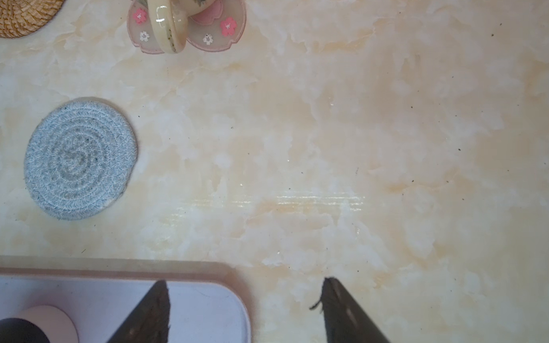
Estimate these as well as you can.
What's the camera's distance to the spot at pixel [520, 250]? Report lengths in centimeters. 25.4
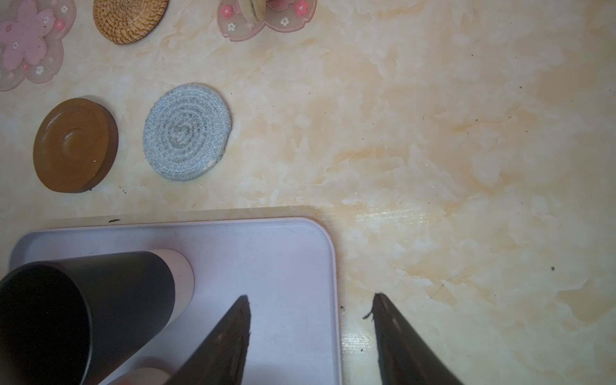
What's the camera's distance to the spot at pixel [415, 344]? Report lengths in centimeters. 6.6
